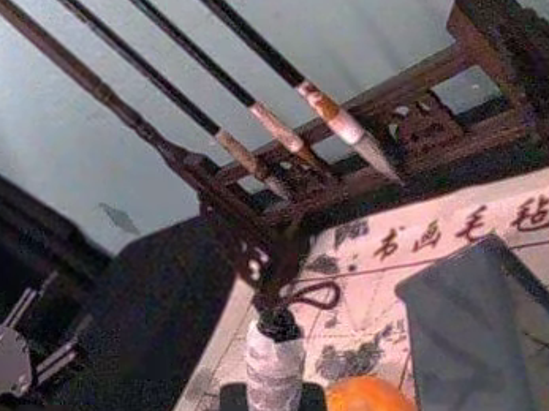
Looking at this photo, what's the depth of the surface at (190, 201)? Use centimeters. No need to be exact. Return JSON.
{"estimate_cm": 78}
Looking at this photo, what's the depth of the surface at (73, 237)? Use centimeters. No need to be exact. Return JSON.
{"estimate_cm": 101}
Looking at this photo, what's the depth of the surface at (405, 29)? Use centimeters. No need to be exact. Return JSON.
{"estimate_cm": 43}
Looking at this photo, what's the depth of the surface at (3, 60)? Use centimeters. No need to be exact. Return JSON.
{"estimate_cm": 68}
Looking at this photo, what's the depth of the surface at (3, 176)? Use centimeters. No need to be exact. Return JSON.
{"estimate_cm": 96}
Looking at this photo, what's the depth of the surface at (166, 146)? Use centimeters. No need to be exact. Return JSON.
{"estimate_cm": 44}
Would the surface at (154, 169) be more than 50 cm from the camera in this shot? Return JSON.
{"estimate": true}
